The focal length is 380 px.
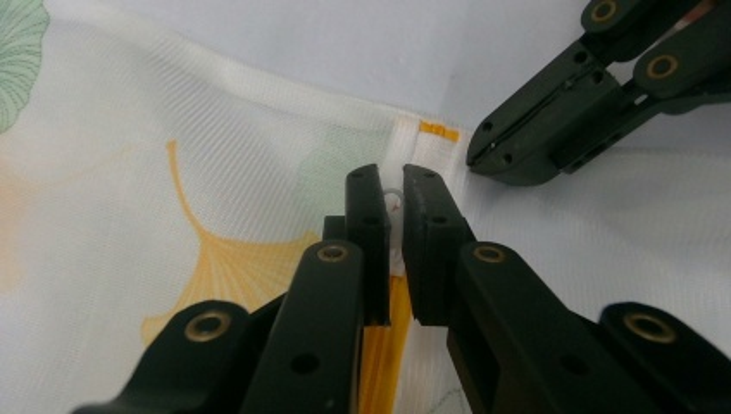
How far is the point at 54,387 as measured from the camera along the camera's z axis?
0.10 meters

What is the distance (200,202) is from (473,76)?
0.328 ft

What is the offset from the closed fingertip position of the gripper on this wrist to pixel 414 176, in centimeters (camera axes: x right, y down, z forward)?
(0.7, -0.3, -1.5)

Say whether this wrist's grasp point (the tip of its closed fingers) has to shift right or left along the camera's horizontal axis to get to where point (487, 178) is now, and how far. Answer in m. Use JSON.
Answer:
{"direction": "right", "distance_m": 0.033}

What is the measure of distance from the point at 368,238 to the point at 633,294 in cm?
8.7

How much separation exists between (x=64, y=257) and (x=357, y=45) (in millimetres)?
115

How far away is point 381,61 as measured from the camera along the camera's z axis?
131 millimetres

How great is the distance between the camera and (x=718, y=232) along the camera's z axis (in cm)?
11.4

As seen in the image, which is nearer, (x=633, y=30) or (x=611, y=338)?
(x=611, y=338)

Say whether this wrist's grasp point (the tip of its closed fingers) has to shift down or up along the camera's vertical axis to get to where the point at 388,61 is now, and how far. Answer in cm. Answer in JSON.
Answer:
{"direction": "up", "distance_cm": 4.7}

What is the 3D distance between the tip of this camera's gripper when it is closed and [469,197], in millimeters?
29

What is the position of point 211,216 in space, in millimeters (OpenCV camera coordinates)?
(-47, 3, 113)

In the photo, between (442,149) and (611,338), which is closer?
(611,338)

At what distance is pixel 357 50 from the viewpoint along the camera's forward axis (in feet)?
0.43

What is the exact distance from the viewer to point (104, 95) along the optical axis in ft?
0.41

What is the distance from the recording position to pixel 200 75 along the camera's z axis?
12.8 cm

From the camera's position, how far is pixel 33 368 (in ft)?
0.33

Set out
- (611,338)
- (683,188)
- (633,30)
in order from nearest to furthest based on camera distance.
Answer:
(611,338)
(633,30)
(683,188)

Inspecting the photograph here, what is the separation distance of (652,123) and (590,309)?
0.07m

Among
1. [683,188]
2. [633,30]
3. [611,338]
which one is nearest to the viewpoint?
[611,338]

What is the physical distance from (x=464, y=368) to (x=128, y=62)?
0.468 ft

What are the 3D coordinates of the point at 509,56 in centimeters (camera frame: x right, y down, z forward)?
(5.1, -5.4, 13.3)

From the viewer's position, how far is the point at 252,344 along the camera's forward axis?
0.208ft

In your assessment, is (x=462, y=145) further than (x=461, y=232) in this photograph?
Yes

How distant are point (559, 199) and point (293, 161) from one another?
8.5cm

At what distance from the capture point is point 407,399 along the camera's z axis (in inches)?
3.52

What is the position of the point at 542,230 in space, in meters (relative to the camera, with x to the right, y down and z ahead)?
(0.054, 0.007, 0.115)
